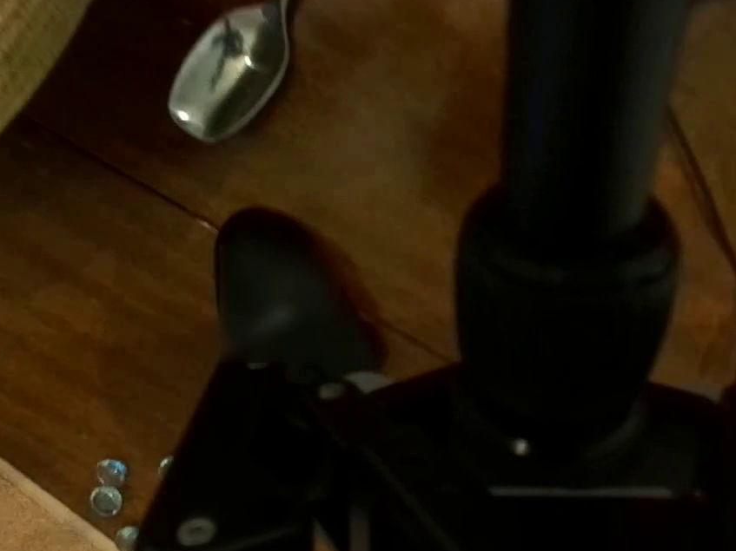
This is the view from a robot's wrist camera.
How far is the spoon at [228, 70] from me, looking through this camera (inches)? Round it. 11 inches
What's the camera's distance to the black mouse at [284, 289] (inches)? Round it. 11 inches
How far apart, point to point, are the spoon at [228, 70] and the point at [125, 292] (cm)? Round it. 13 centimetres
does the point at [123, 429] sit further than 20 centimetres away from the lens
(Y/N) Y
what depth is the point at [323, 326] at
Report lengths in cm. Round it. 28 centimetres
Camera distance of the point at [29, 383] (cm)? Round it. 36 centimetres
